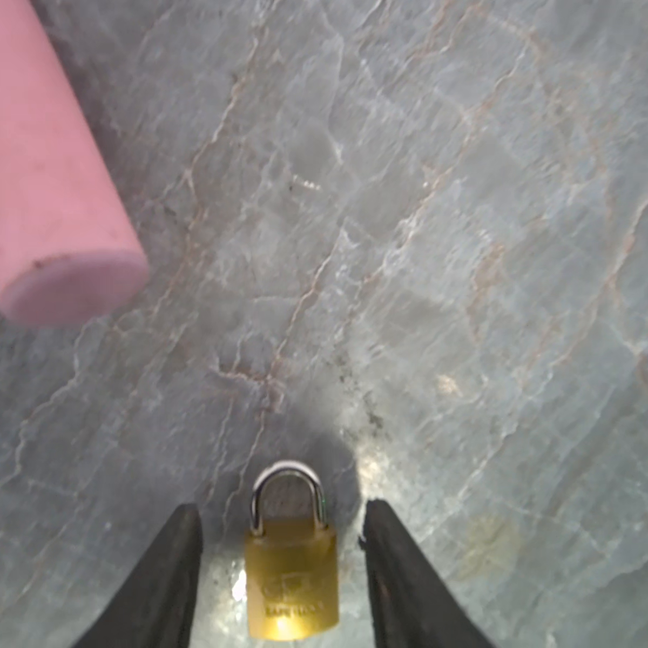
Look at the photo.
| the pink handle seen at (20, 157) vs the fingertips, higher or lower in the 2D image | higher |
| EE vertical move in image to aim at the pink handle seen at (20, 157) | up |
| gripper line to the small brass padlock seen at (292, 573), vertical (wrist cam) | down by 0.8 centimetres |
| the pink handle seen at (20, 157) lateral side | left |
